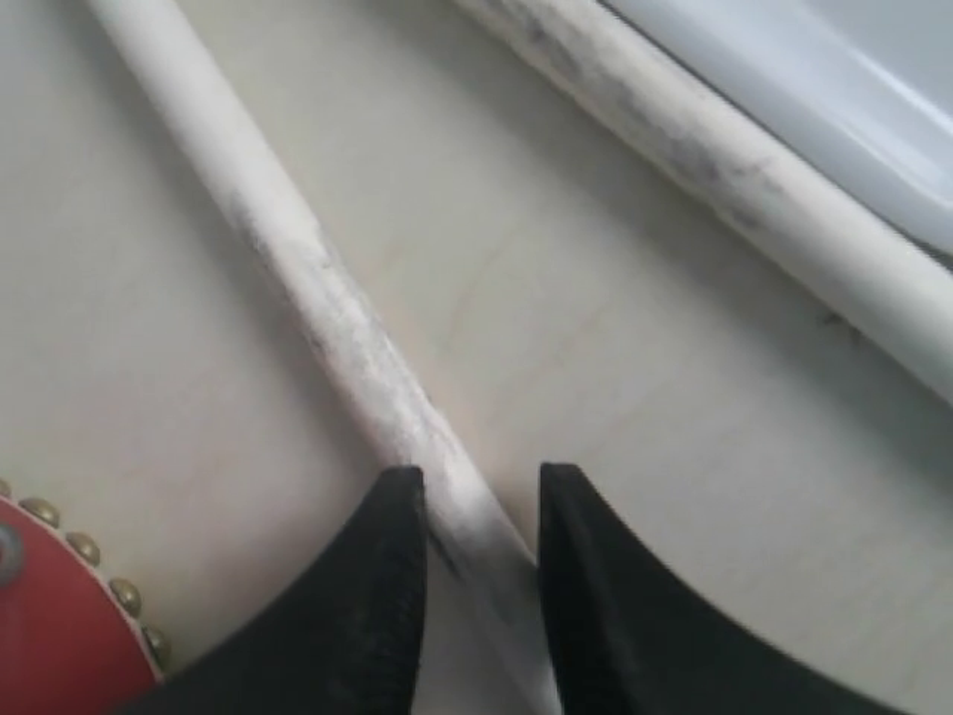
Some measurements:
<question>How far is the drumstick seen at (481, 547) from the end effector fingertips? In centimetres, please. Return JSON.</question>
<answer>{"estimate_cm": 0.5}</answer>
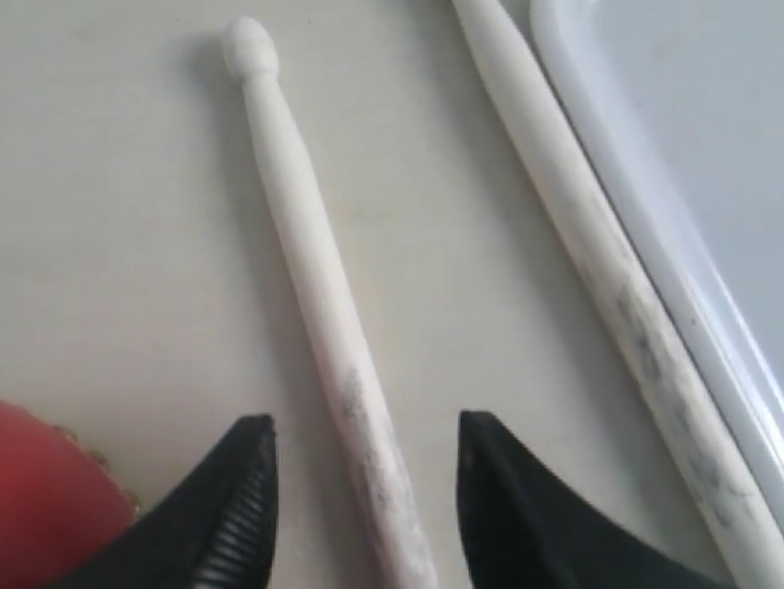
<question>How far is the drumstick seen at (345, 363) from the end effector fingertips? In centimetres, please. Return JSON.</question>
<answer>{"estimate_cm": 4.1}</answer>
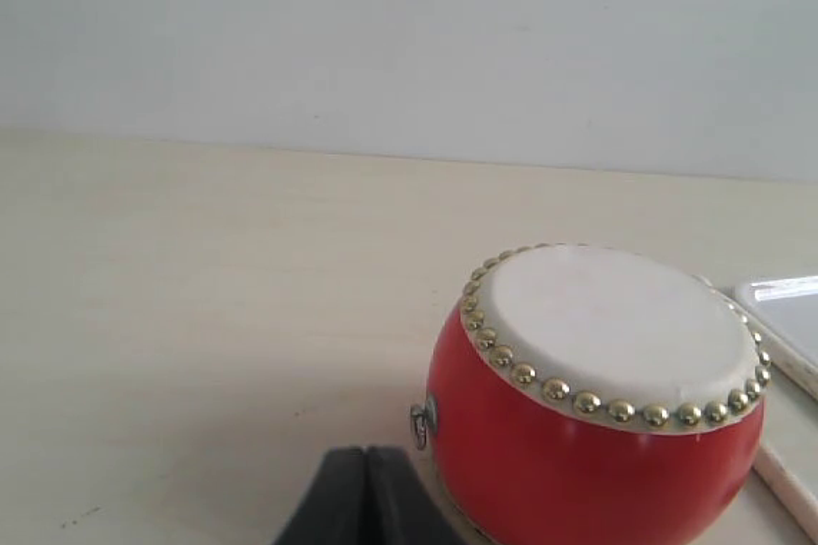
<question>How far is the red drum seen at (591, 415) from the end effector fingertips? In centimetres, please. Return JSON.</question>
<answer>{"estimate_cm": 13.8}</answer>
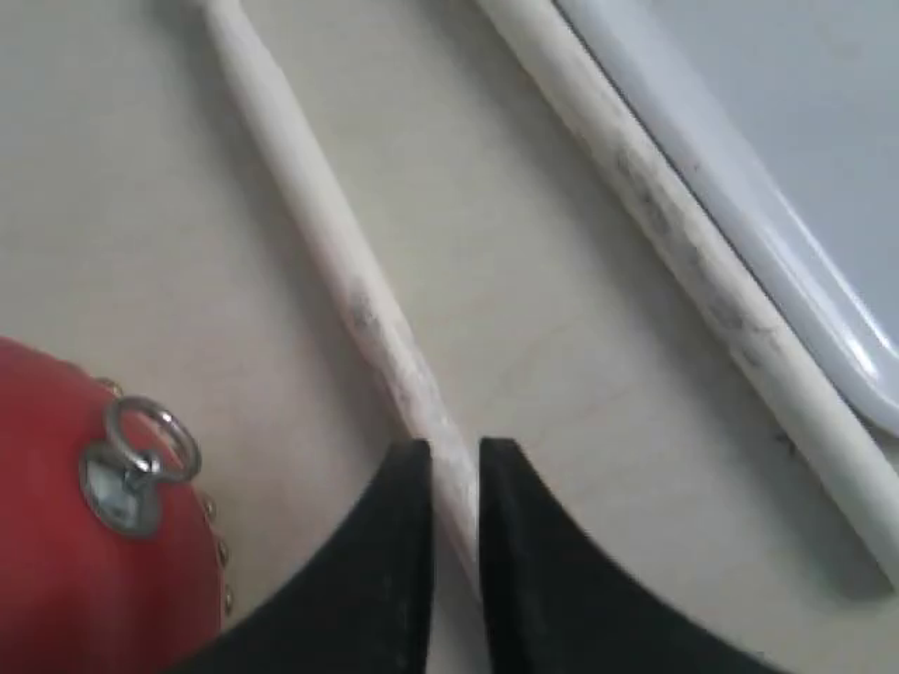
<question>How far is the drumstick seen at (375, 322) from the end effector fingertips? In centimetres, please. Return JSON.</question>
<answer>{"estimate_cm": 5.9}</answer>
